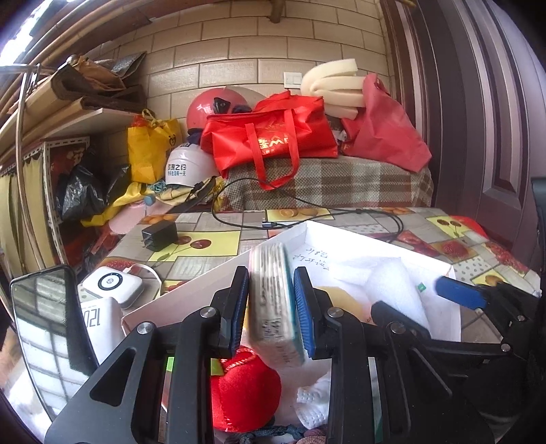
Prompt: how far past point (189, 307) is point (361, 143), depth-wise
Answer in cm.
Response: 42.6 cm

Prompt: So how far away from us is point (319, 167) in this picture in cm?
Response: 60.3 cm

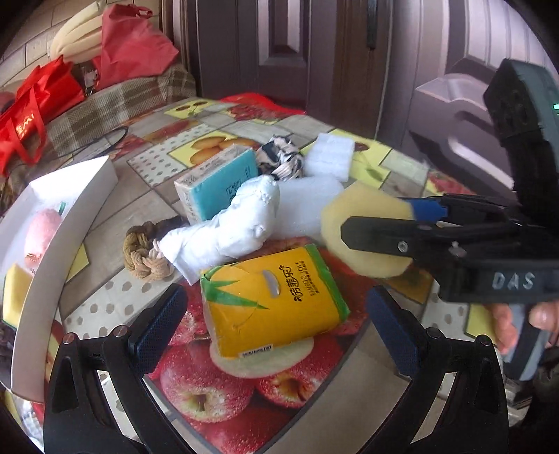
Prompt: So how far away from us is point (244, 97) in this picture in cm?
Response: 69.8 cm

